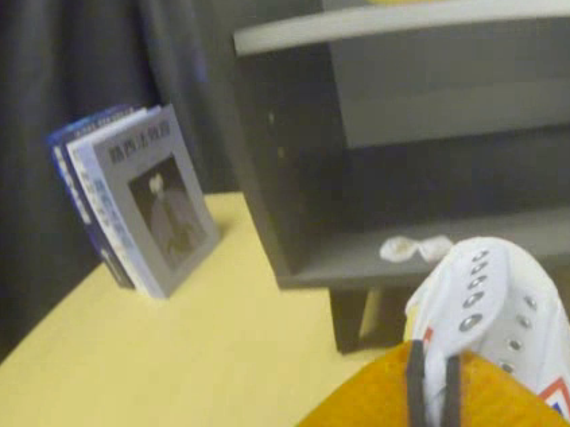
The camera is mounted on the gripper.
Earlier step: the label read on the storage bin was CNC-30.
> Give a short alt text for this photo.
A white shoe at an orange gripper, next to a grey shelf unit and some books.
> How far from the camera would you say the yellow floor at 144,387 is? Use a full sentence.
Looking through the camera, the yellow floor at 144,387 is about 44.2 cm away.
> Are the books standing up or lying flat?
The books are standing upright.
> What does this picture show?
A gripper with orange fingers is at a white shoe with metal eyelets beside a grey shelf unit, with a few books standing on a yellow surface to the left.
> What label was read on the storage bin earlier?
CNC-30
